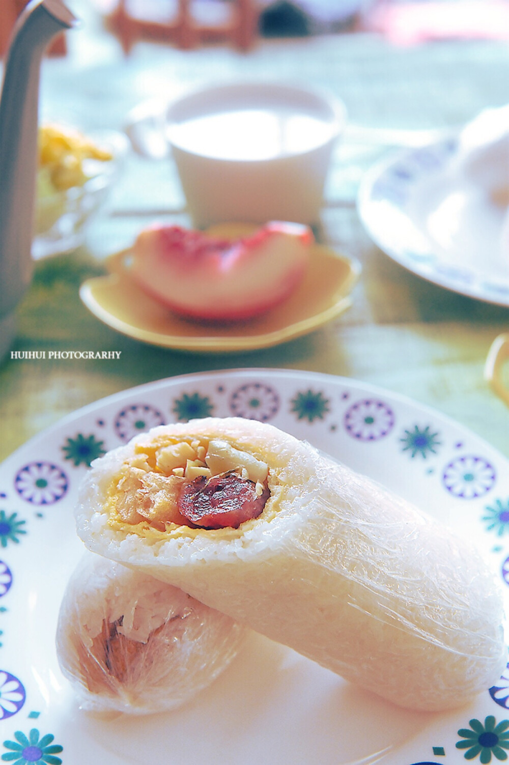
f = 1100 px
Prompt: Need to know if the white cup is further from the camera than the spot at (12, 260).
Response: Yes.

Prompt: From the camera's point of view, is the yellow scalloped plate @ (229, 337) more than 80 centimeters away?
Response: No.

Prompt: Which one is deeper in the image, the spot at (419, 528) or the peach?
Response: The peach.

Prompt: Need depth of the glass bowl of salad from the camera.
Response: Roughly 55.2 centimeters from the viewpoint.

Prompt: What's the range from the camera to the spot at (223, 93)?
Response: Its depth is about 61.1 centimeters.

